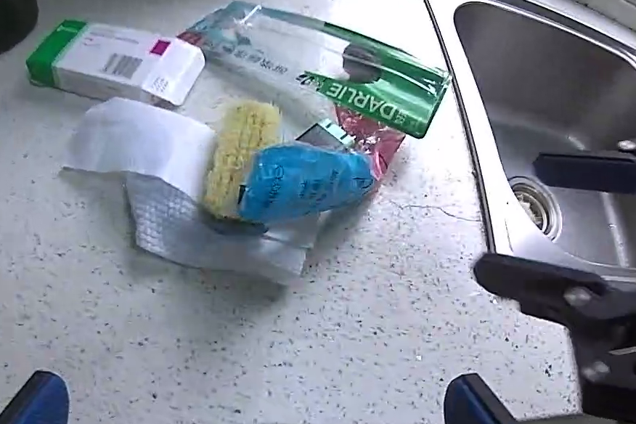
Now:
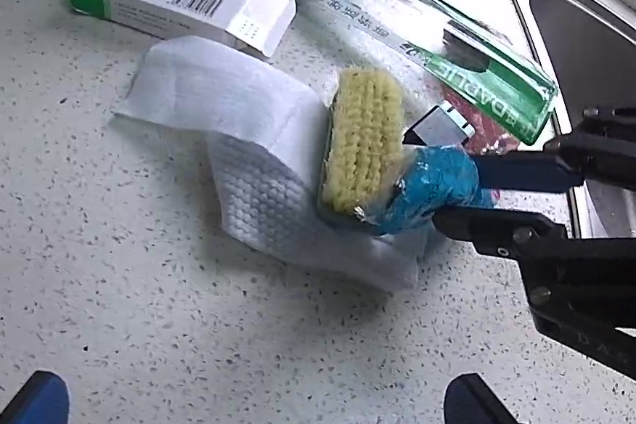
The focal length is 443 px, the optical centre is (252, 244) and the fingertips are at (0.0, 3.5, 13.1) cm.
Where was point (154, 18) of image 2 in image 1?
[90, 84]
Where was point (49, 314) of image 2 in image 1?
[11, 312]
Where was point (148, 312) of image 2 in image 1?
[80, 307]
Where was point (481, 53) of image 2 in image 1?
[373, 67]
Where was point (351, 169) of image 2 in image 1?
[224, 183]
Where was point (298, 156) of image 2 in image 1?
[190, 181]
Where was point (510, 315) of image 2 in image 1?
[406, 301]
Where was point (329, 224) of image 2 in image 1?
[217, 231]
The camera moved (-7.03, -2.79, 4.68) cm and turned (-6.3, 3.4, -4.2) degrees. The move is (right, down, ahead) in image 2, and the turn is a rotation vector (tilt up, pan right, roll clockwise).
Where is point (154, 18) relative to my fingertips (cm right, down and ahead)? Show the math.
Match in image 1: (90, 84)
Lens distortion: too large to triangulate
Depth by eye ~ 22.7 cm
Right of the camera ~ -5.7 cm
Down from the camera ~ -13.0 cm
Offset = (right, down, depth) - fingertips = (-5.7, -13.0, 22.7) - (0.0, 3.5, 13.1) = (-5.7, -16.5, 9.6) cm
Is that point where the fingertips would close? no
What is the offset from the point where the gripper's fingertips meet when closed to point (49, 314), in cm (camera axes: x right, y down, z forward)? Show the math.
Match in image 1: (11, 312)
Lens distortion: too large to triangulate
Depth by eye ~ 18.6 cm
Right of the camera ~ -9.3 cm
Down from the camera ~ 3.2 cm
Offset = (right, down, depth) - fingertips = (-9.3, 3.2, 18.6) - (0.0, 3.5, 13.1) = (-9.3, -0.3, 5.5) cm
Is that point where the fingertips would close? no
